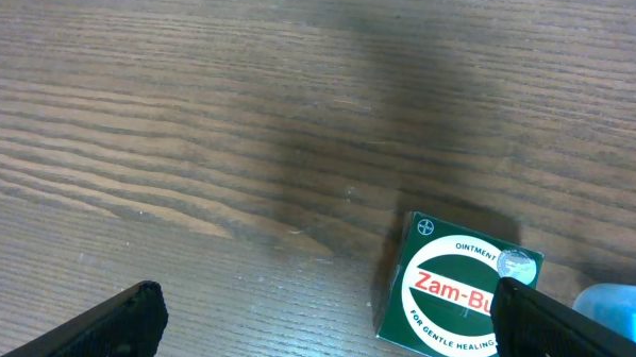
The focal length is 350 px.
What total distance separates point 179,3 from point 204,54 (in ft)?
0.155

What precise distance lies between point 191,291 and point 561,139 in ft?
0.754

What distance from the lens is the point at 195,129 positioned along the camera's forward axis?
22.0 cm

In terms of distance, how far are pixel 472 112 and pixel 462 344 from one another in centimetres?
12.7

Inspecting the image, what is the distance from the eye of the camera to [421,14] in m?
0.220

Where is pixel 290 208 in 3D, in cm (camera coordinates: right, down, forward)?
(-1.6, 1.8, 20.4)

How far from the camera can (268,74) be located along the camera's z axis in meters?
0.222

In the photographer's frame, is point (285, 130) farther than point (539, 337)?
Yes

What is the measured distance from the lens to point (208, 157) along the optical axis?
0.707 ft

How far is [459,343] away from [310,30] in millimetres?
199

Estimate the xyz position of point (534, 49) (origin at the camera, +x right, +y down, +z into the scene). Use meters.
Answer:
(0.132, -0.079, 0.207)

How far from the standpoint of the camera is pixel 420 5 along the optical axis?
0.221 m

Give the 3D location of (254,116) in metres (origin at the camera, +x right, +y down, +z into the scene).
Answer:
(-0.040, -0.039, 0.218)

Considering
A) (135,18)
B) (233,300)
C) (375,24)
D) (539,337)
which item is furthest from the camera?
(135,18)

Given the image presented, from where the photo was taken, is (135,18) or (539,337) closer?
(539,337)

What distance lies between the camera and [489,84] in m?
0.206

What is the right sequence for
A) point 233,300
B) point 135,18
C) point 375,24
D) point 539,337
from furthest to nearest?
point 135,18, point 375,24, point 233,300, point 539,337

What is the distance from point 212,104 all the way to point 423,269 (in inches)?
6.32

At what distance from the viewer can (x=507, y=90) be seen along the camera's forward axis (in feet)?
0.669

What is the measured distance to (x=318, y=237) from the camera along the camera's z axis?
0.199m

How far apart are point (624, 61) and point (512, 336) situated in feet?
0.703

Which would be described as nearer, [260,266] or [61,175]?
[260,266]

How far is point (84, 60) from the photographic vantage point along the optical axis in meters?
0.241
